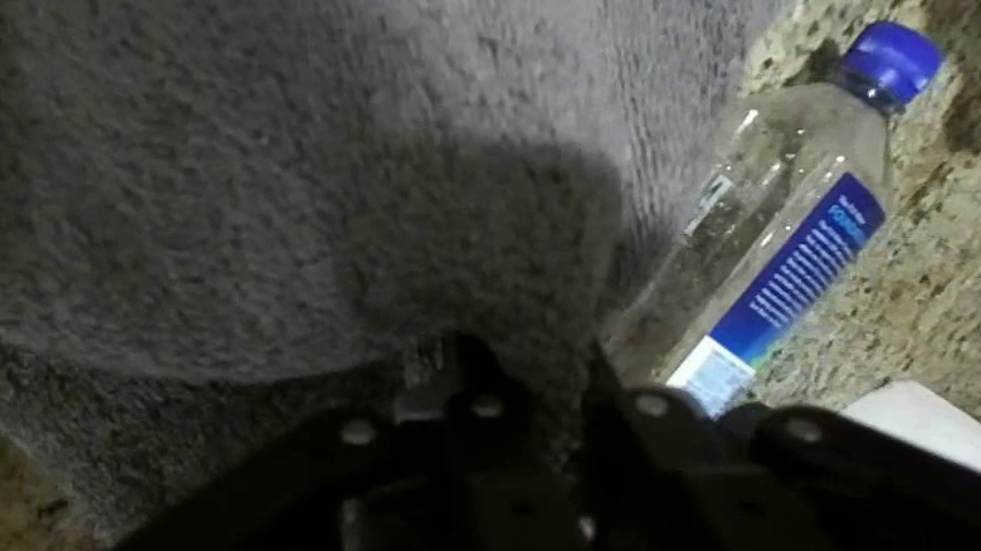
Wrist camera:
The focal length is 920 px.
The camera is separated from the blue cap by 33.1cm.
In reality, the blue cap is 2.9cm wide.
